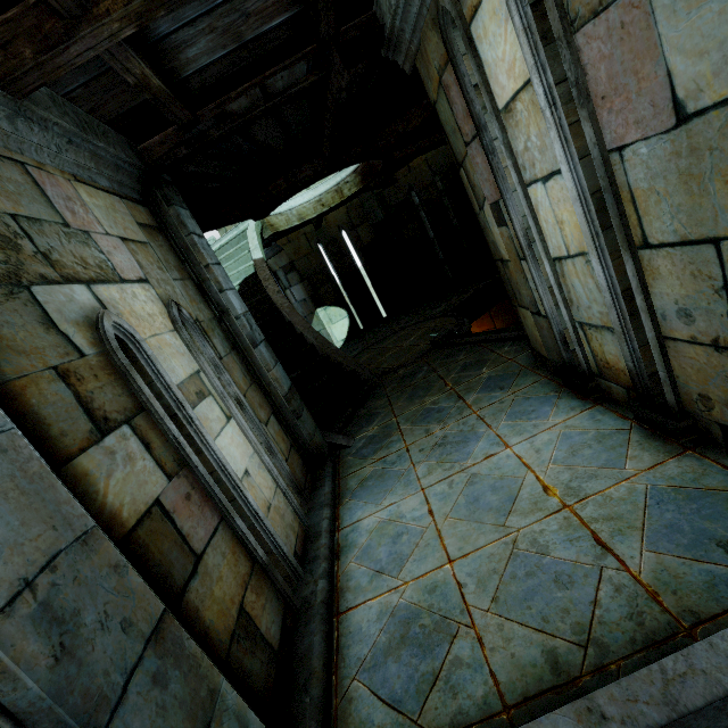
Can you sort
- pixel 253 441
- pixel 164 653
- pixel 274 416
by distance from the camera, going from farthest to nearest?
pixel 274 416, pixel 253 441, pixel 164 653

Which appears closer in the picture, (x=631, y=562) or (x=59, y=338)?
(x=59, y=338)

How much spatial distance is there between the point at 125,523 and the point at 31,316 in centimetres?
115

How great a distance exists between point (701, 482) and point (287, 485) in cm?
339

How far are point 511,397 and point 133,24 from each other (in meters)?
4.57

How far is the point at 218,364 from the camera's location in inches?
140

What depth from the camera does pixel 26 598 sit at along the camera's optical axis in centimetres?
110

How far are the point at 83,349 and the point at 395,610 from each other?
2.60m

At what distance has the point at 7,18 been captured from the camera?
209 cm

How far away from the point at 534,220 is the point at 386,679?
3536mm

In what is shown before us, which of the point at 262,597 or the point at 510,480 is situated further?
the point at 510,480

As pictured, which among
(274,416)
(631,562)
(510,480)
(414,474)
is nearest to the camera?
(631,562)

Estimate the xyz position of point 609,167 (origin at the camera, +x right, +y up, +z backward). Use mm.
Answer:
(1468, 1175, -2180)

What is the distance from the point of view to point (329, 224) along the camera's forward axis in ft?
40.9

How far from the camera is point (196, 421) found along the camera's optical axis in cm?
270

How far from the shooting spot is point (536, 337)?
14.4 ft

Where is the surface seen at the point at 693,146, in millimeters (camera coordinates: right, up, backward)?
(1542, 1020, -1704)

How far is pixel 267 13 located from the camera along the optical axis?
10.2 ft

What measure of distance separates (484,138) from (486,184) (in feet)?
1.71

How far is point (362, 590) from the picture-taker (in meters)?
2.84

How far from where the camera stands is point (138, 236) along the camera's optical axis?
11.0ft

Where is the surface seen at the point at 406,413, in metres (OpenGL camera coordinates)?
(0.63, -0.73, -5.36)

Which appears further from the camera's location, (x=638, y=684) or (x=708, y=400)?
(x=708, y=400)
